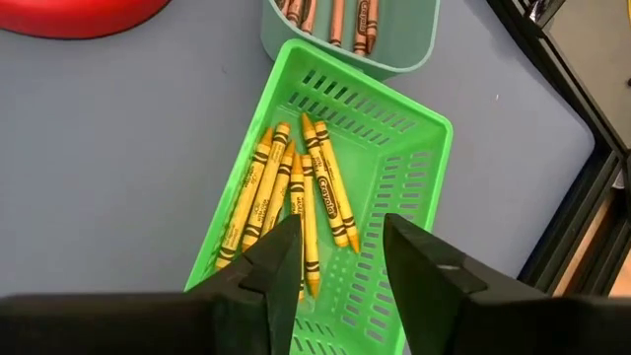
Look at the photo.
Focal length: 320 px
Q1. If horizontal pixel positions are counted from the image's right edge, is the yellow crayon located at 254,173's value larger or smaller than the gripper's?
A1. larger

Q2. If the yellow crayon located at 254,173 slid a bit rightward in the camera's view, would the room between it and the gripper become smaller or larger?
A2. smaller

